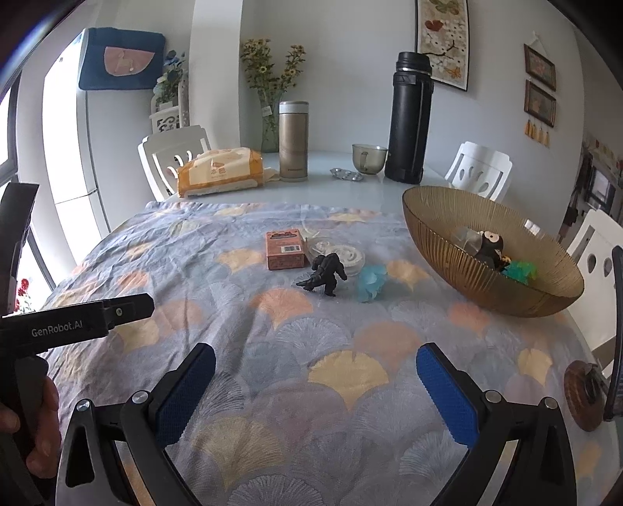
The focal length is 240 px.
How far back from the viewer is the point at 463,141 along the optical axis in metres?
0.82

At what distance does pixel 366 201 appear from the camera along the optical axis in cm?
44.1

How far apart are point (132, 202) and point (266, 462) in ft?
3.99

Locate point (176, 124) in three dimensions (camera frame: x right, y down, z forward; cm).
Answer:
(-66.0, -72.9, 84.0)

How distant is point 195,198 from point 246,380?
16.78 inches

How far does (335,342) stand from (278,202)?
0.30m

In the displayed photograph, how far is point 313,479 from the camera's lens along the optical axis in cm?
10.0

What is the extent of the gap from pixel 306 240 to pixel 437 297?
6.63 inches

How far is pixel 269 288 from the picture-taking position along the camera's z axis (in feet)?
0.76

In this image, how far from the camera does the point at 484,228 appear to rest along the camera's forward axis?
316mm

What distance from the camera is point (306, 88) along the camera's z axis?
0.78 metres

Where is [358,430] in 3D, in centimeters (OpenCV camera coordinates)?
(2.8, 9.6, 12.6)

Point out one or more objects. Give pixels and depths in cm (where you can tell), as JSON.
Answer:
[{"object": "amber ribbed bowl", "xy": [448, 249], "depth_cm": 17.4}, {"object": "pale blue toy", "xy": [372, 282], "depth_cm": 21.0}, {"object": "pink box", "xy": [284, 249], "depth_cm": 25.3}, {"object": "green toy", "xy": [522, 271]}, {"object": "round white disc", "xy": [341, 253]}]

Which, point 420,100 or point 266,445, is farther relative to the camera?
point 420,100

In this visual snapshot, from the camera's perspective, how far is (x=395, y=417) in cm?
13.2

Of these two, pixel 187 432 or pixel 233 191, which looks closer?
pixel 187 432

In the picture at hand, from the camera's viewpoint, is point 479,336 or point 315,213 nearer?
point 479,336

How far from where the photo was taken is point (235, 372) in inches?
6.18
